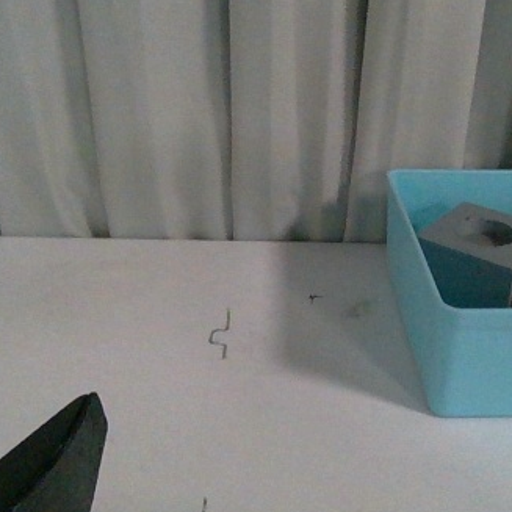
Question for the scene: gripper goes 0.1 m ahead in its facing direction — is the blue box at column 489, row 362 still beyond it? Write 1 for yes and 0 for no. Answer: 1
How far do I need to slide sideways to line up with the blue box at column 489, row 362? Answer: right: 0.128 m
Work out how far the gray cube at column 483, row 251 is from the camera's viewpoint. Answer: 0.500 m
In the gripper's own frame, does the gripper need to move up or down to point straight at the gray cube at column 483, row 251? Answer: down
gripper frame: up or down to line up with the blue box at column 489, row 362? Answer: down
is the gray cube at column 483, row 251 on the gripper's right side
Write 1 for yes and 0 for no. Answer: 1
